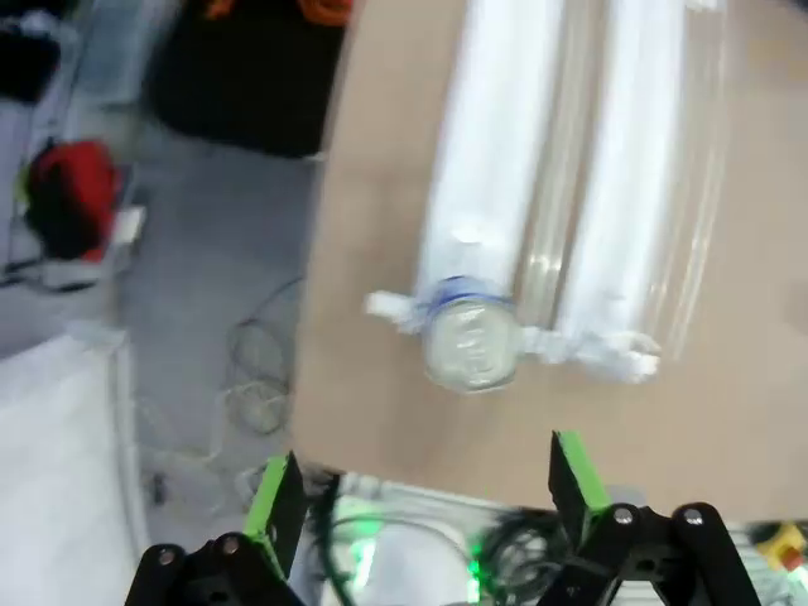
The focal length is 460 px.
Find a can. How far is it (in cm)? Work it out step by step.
Pixel: (472, 333)
Endpoints: (424, 324), (521, 348)
Size in pixels = √((521 - 424)² + (348 - 324)²) = 100 px
Real size ≈ 5.2 cm
Depth = focal length · real size / size in pixels = 460 · 5.2 / 100 = 23.9 cm
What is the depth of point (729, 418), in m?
0.38
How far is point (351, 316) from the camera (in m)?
0.38
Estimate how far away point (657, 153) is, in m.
0.33
